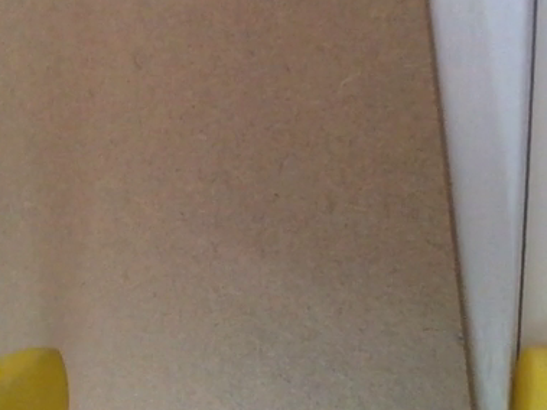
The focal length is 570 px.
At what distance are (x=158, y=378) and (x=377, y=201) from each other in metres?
0.079

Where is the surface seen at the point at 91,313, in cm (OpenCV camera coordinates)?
(-4.8, 2.9, 15.4)

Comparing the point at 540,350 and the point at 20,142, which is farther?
the point at 20,142

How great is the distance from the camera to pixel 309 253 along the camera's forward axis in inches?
4.36

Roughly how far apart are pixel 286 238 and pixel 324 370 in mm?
28

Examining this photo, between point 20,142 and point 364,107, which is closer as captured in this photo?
point 364,107

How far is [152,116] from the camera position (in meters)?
0.124

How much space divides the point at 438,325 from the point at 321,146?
0.038m

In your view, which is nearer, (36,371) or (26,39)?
(36,371)

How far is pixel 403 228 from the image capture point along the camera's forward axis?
99 mm

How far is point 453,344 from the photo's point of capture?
100 mm

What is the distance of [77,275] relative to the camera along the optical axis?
15.3 cm

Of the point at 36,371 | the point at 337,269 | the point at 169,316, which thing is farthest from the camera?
the point at 169,316

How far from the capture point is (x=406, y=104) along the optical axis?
93 millimetres

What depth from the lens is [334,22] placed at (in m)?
0.096

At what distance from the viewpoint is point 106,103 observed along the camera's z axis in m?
0.130

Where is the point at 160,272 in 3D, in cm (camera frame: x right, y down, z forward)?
(-2.6, 1.6, 13.5)

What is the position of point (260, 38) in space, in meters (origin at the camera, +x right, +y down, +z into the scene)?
(-0.002, -0.031, 0.105)

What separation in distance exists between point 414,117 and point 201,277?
61 mm

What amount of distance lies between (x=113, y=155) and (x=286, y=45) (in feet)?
0.176

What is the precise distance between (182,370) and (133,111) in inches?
2.47

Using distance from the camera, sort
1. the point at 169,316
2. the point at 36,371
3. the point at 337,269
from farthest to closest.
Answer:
the point at 169,316
the point at 337,269
the point at 36,371

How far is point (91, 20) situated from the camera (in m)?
0.126
